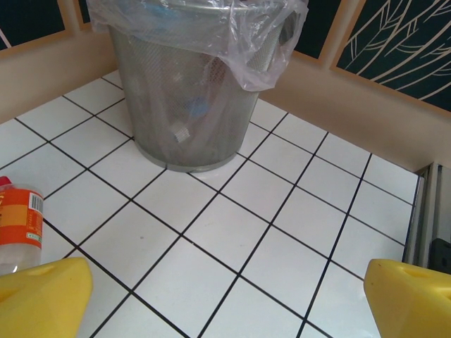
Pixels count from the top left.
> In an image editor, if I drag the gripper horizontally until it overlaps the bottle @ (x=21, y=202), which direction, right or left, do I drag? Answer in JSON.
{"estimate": "left"}
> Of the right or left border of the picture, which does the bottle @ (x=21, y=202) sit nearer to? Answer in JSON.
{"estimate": "left"}
